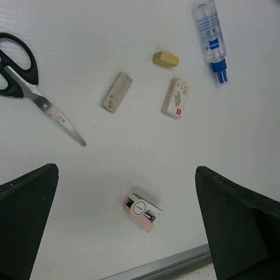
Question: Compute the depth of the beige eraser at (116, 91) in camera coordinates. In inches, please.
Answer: 12.0

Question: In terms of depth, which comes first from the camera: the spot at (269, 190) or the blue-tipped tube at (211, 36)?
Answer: blue-tipped tube at (211, 36)

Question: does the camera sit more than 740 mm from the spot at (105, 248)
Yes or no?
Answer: No.

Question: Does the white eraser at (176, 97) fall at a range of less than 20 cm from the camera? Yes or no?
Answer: No.

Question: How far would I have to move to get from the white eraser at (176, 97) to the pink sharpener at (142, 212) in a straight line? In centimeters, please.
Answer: 17.8

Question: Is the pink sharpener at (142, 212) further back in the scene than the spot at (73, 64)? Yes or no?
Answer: Yes.

